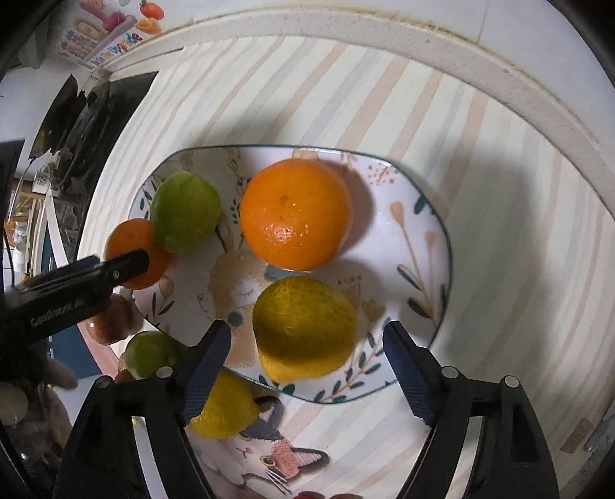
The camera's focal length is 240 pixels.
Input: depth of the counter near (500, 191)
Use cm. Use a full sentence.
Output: From the lens, the counter near (500, 191) is about 12.9 cm away.
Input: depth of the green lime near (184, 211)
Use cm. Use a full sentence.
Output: From the lens, the green lime near (184, 211) is about 14.0 cm away.
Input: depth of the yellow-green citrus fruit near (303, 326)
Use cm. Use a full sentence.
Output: From the lens, the yellow-green citrus fruit near (303, 326) is about 10.6 cm away.
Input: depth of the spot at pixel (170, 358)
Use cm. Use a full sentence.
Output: From the lens, the spot at pixel (170, 358) is about 17.1 cm away.
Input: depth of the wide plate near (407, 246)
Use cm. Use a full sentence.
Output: From the lens, the wide plate near (407, 246) is about 13.6 cm away.
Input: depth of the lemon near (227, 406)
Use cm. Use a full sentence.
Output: From the lens, the lemon near (227, 406) is about 13.2 cm away.
